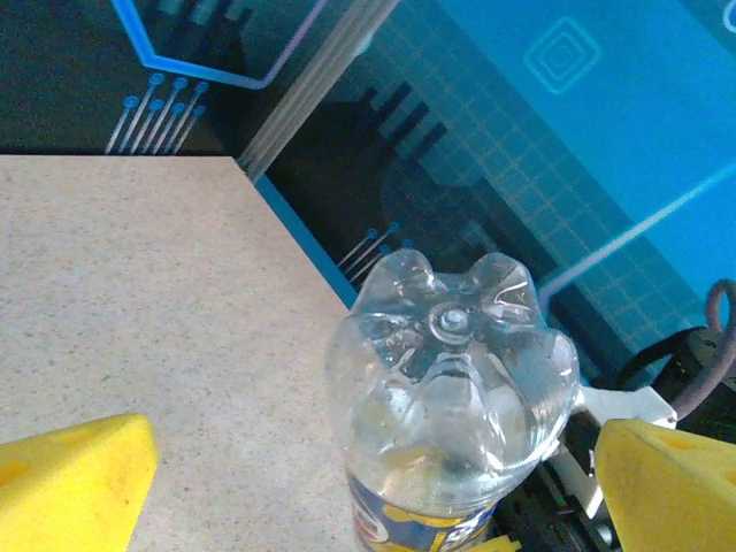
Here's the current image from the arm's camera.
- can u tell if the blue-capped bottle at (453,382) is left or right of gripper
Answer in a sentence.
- To center on the blue-capped bottle at (453,382), the arm must translate right.
